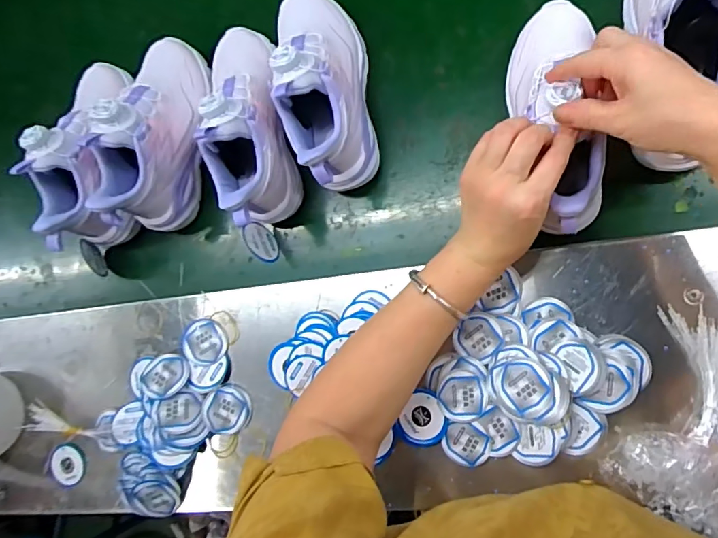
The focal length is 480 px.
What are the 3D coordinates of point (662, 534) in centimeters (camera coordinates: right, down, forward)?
(20.5, 17.9, 28.8)

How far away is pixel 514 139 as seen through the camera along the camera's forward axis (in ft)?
1.101

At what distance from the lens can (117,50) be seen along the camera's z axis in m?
0.626

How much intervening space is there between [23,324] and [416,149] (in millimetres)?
484

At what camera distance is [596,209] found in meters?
0.411

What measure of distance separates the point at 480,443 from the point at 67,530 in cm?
125.8

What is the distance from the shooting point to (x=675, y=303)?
0.376 metres

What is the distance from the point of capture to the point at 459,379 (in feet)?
1.417

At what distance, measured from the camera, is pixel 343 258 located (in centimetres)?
52.0

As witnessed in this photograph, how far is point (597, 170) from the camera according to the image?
368 millimetres

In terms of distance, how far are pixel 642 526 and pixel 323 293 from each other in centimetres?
34.1

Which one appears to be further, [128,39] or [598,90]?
[128,39]

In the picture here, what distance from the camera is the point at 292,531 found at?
0.940ft

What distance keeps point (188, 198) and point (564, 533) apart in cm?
49.4

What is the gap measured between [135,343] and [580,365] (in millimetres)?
464

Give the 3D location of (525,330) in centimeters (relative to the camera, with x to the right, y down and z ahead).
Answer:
(15.4, 5.6, 41.5)

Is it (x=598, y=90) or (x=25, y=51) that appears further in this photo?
(x=25, y=51)

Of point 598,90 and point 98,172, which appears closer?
point 598,90

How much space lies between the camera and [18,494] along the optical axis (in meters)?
0.606

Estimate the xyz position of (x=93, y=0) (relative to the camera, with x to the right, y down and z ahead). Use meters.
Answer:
(-0.331, -0.343, 0.679)

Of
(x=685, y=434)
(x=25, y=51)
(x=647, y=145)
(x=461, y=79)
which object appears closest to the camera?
(x=647, y=145)

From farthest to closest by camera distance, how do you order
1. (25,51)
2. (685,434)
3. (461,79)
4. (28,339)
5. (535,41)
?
(25,51), (28,339), (461,79), (535,41), (685,434)
